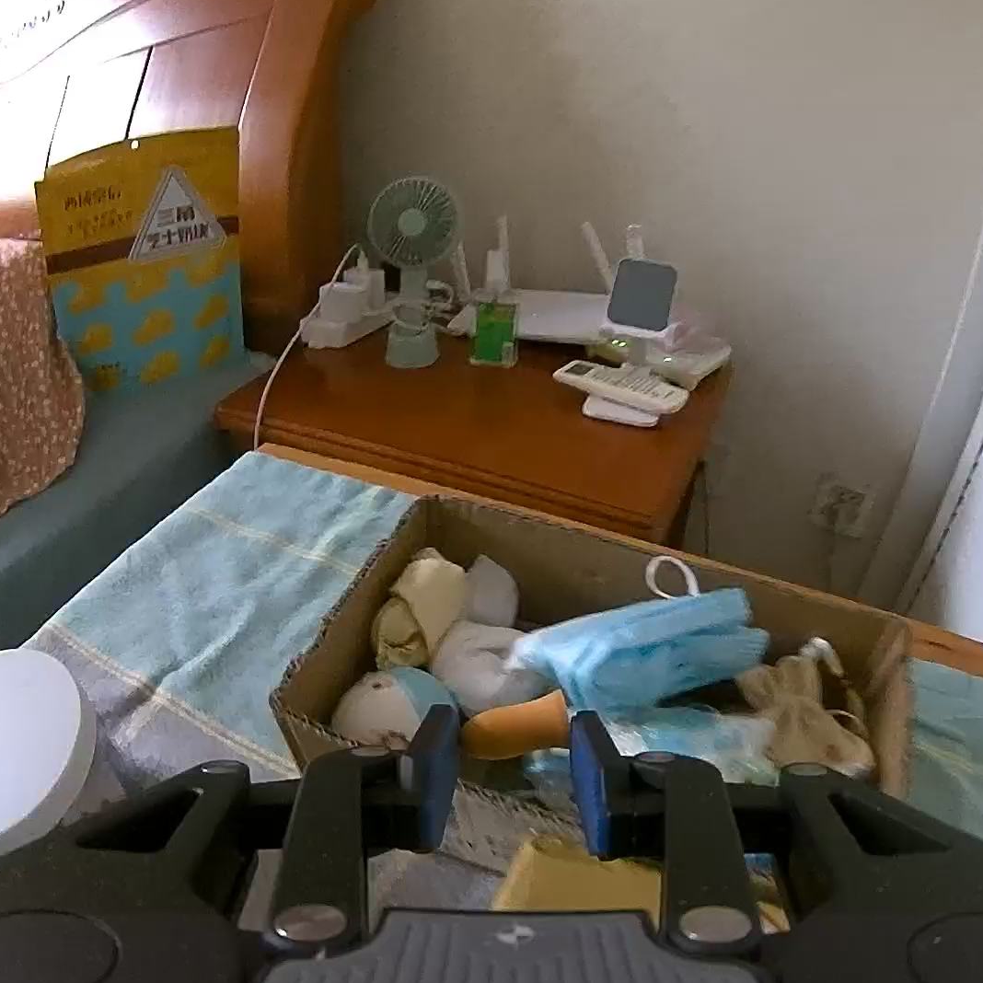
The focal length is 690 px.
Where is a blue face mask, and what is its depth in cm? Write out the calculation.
Position in the image: (622, 659)
Edges: (628, 606), (652, 705)
Apparent size = √((652 − 628)² + (705 − 606)²) = 102 px
Actual size ≈ 3.8 cm
Distance from the camera = focal length × actual size ÷ apparent size = 690 × 3.8 ÷ 102 = 25.7 cm
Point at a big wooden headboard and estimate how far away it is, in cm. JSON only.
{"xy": [234, 32], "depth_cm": 66.0}
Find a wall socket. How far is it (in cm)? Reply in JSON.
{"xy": [842, 505], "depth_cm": 88.7}
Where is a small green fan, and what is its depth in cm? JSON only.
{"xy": [412, 223], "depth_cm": 66.2}
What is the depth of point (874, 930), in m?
0.05
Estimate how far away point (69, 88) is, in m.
0.79
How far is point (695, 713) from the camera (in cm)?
23.8
